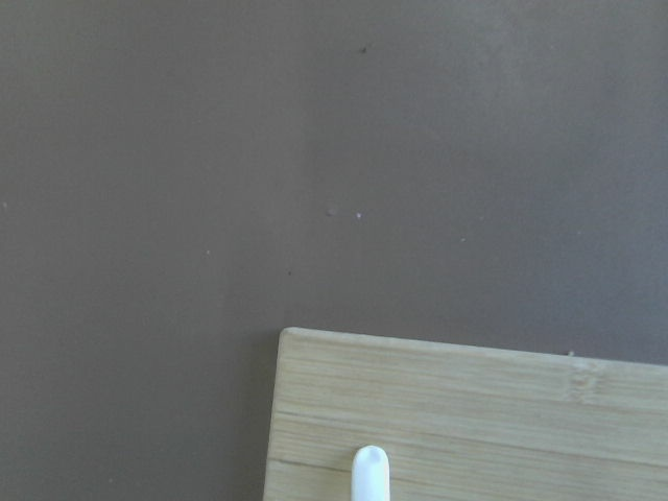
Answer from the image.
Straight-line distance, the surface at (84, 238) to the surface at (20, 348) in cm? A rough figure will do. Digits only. 8
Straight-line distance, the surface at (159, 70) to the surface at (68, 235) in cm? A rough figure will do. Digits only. 11
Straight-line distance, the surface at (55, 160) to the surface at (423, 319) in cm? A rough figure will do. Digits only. 24
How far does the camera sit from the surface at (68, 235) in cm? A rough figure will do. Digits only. 29
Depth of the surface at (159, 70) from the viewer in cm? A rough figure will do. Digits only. 29
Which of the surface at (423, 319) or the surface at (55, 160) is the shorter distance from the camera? surface at (423, 319)
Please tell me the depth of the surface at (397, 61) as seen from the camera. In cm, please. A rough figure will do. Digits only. 27
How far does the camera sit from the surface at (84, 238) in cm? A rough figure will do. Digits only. 29
